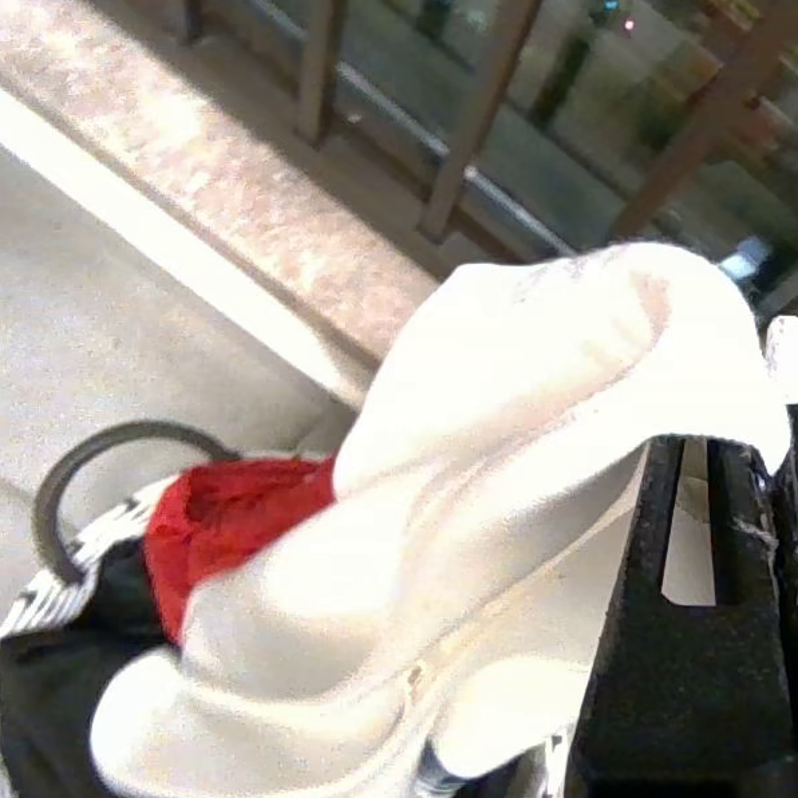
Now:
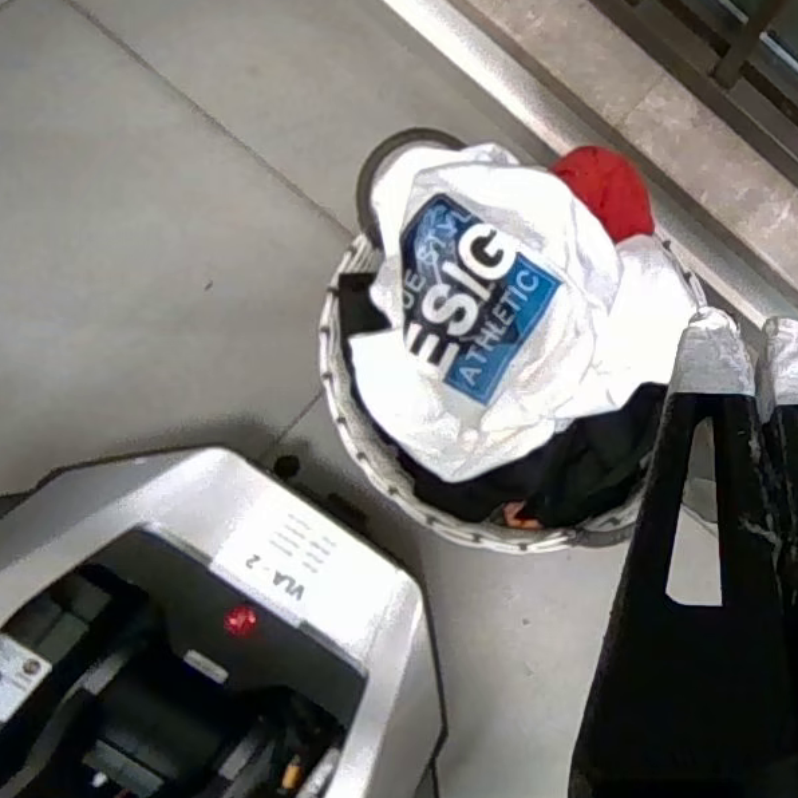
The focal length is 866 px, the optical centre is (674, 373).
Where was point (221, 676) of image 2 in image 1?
out of view
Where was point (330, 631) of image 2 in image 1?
out of view
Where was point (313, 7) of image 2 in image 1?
[25, 238]
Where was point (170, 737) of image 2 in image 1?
out of view
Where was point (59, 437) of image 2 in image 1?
out of view
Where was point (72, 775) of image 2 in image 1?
out of view
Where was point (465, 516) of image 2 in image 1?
out of view
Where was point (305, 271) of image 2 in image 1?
out of view
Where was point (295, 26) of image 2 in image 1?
out of view
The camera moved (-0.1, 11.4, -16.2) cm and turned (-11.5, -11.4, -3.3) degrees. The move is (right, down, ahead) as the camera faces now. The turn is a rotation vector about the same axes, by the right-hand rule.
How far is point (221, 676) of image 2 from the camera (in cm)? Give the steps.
Match in image 1: out of view, so can't triangulate
Depth by eye ~ 80.8 cm
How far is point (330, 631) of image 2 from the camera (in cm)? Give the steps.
Match in image 1: out of view, so can't triangulate
Depth by eye ~ 80.3 cm
